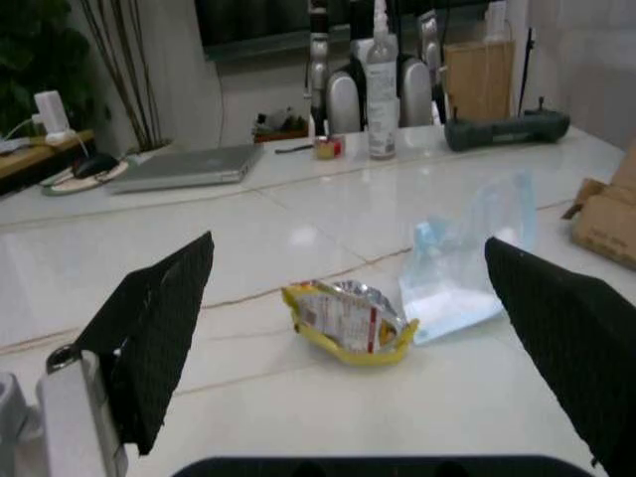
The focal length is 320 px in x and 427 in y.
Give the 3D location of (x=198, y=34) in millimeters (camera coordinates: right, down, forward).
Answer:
(-855, -1113, 2324)

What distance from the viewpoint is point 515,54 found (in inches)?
74.11

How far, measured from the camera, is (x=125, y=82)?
7.663 ft

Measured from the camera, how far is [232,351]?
11.55 inches

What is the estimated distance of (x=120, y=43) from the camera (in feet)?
7.316

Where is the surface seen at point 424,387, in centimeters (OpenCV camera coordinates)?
(8.1, 8.3, 24.1)

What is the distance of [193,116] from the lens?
2528 mm

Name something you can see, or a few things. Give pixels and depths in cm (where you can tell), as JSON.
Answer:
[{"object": "yellow foil wrapper", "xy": [348, 321], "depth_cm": 25.6}, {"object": "clear plastic pack", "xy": [462, 267]}]

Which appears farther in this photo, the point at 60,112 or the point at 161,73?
the point at 161,73

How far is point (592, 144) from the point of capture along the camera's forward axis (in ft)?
1.839

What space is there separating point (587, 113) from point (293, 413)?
1737 mm

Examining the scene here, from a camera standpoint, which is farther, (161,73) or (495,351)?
(161,73)

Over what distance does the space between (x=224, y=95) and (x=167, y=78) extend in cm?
45.5

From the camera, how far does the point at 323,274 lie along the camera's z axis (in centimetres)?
36.6

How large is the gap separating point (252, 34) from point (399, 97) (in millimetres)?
1535

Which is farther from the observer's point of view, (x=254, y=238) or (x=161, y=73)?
(x=161, y=73)

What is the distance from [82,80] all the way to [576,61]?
122.07 inches

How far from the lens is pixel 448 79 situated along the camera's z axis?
75.66 inches
